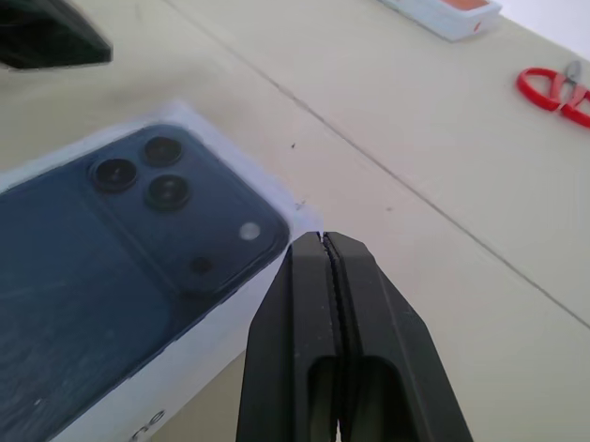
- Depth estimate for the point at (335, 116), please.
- Looking through the camera, the point at (335, 116) is about 27.8 cm away.
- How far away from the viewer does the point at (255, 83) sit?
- The point at (255, 83) lies at roughly 28.3 cm from the camera.
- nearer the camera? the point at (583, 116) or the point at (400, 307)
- Comparing the point at (583, 116) and the point at (400, 307), the smaller distance from the camera belongs to the point at (400, 307).
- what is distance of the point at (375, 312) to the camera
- The point at (375, 312) is at a depth of 6.4 cm.
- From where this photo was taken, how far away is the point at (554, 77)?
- The scene depth at the point at (554, 77) is 38.7 cm.
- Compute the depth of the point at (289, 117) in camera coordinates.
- The estimated depth of the point at (289, 117) from the camera is 26.6 cm.
